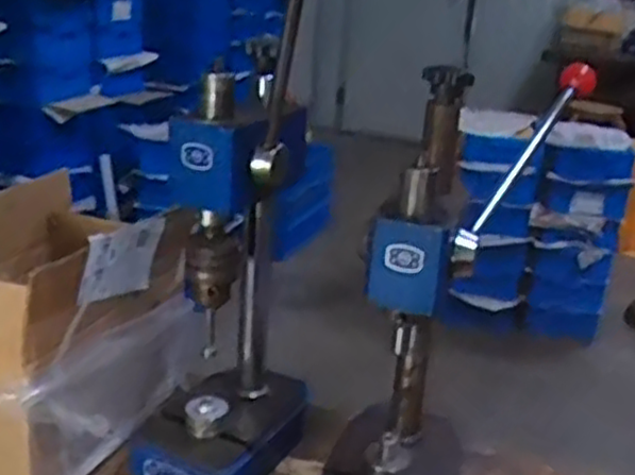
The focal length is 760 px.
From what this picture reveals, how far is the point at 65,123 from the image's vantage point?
2009mm

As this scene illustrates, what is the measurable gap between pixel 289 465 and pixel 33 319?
310mm

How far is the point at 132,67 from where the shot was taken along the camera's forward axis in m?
2.201

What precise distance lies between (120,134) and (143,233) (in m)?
1.442

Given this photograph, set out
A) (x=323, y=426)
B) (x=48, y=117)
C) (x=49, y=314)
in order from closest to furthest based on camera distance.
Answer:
(x=49, y=314) → (x=323, y=426) → (x=48, y=117)

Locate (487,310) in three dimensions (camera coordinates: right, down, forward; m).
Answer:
(0.502, 0.216, 2.216)

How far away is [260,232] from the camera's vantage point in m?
0.780

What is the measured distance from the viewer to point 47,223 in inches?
34.79

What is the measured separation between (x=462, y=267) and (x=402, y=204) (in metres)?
0.074

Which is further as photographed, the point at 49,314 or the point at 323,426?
the point at 323,426

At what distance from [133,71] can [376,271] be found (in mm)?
1752

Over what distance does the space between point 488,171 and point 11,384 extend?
5.190 feet

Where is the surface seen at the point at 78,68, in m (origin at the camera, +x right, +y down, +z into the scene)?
(-0.607, -0.431, 1.967)

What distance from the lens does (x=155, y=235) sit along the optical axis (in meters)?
0.793

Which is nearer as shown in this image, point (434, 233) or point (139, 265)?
point (434, 233)

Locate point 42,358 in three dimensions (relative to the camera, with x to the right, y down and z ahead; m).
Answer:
(-0.233, 0.103, 0.667)

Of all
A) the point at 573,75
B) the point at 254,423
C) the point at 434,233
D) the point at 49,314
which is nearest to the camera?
the point at 434,233

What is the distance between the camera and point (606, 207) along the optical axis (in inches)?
83.21

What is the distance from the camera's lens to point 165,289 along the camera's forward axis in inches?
32.98

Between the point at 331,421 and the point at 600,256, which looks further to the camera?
the point at 600,256

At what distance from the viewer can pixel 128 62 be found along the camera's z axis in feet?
7.173

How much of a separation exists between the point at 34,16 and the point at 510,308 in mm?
1477

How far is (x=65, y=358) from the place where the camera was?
27.20 inches
